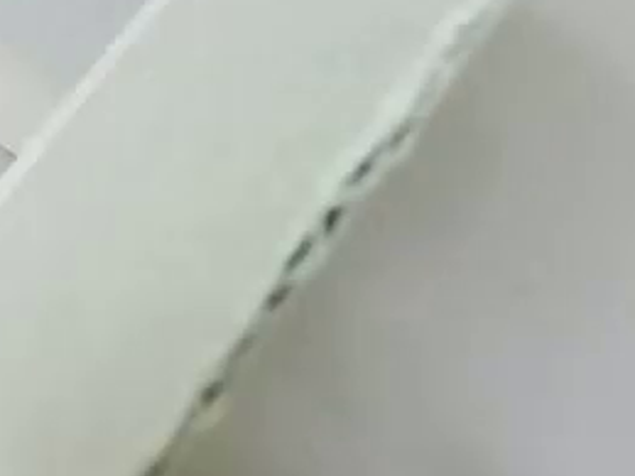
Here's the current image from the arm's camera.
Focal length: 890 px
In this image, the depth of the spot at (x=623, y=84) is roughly 11.2 inches.
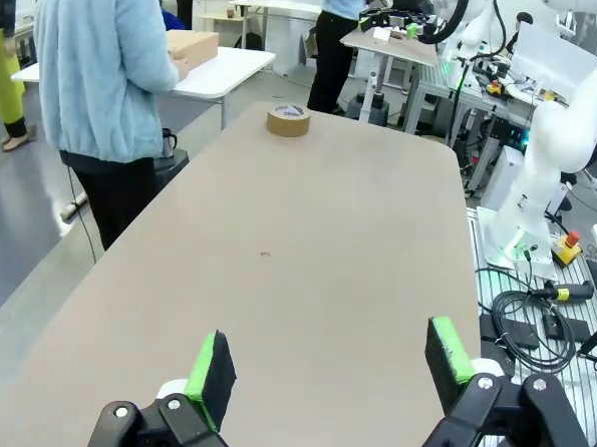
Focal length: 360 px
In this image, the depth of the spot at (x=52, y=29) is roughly 23.1 inches.
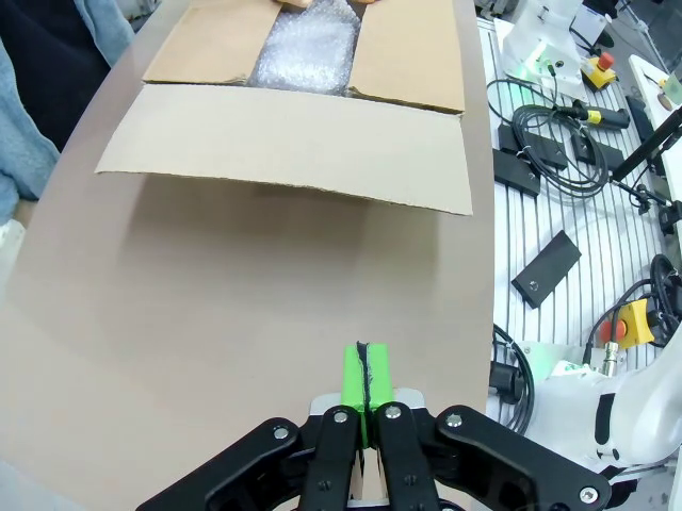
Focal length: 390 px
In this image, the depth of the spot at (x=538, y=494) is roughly 2.6 inches.
